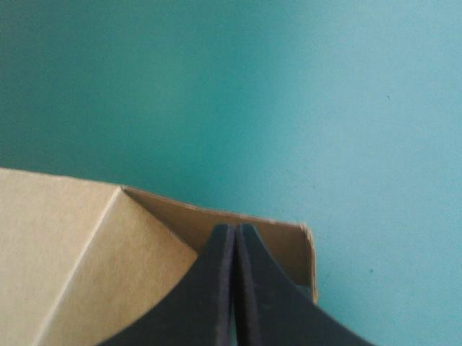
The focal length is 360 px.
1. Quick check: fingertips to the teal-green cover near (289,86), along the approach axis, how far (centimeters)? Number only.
29.9
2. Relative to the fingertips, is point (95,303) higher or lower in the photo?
lower
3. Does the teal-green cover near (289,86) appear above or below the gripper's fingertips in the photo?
above
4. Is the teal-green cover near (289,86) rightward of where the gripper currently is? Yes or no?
yes
